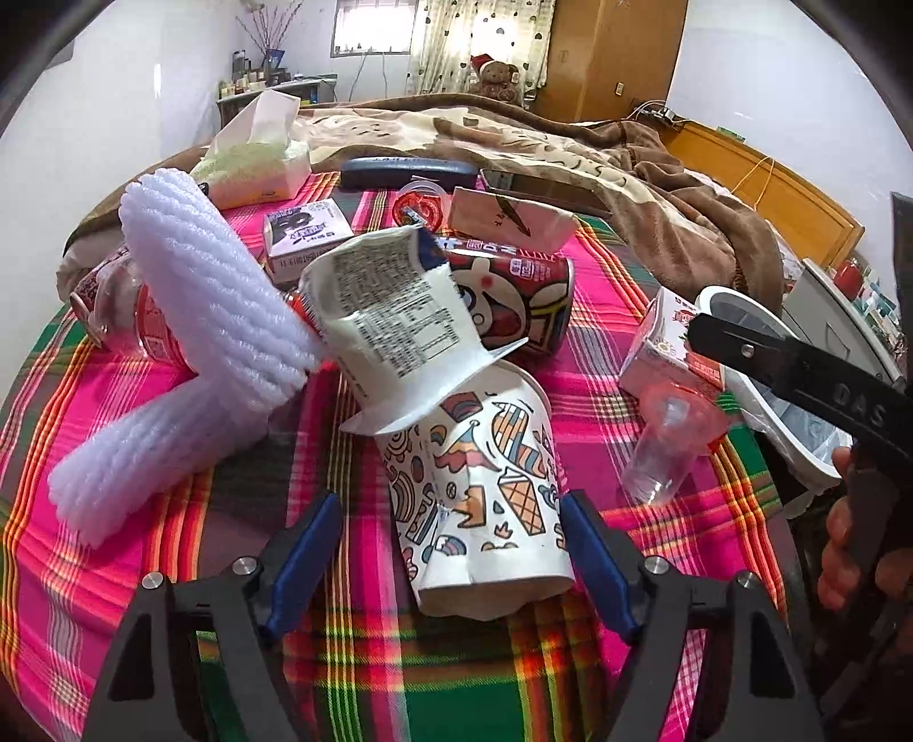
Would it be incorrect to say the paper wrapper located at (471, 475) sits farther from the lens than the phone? yes
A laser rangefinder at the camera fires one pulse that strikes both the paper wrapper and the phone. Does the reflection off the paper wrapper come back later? no
